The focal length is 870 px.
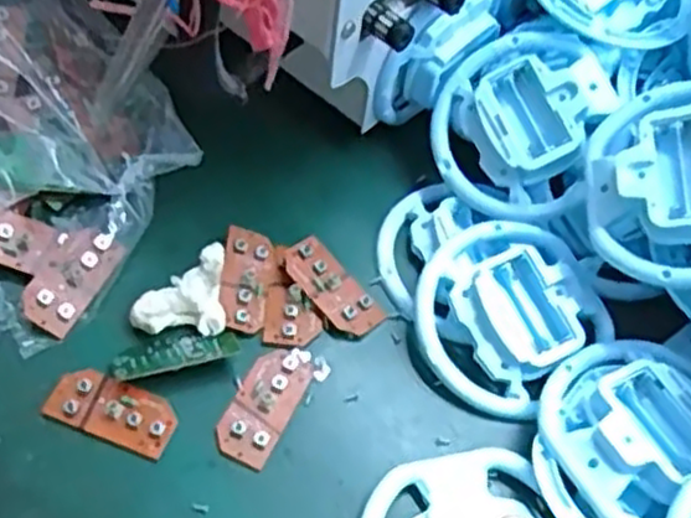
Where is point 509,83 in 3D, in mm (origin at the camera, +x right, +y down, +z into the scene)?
(88, -95, 473)

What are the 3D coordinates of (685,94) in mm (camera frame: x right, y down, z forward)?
(168, -81, 433)

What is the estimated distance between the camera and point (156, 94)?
0.484m

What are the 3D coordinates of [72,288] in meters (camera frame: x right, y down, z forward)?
(-0.139, 0.015, 0.441)

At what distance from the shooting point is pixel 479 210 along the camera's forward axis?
0.481 metres

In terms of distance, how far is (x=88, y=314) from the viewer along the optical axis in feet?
1.441

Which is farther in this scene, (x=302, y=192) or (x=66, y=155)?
(x=302, y=192)

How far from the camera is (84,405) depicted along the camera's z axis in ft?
1.342

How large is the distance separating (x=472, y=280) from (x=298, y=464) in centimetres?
12.8

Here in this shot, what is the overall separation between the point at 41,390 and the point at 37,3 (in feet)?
0.729

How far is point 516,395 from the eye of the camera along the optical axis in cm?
43.2

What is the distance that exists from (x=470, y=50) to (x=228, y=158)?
0.149 metres

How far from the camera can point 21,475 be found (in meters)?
0.390

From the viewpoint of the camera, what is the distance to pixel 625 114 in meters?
0.442

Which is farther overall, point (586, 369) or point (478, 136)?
point (478, 136)

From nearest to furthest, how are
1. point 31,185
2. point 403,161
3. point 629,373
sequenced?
point 629,373 → point 31,185 → point 403,161

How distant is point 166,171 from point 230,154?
3.6 centimetres

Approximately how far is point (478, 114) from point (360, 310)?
12.4 cm

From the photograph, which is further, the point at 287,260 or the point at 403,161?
the point at 403,161

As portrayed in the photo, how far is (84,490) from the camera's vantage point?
0.390m

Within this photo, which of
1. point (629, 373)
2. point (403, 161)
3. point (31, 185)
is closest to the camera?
point (629, 373)

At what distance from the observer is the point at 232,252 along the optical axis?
0.459 m

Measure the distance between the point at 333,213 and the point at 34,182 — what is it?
16.3 cm
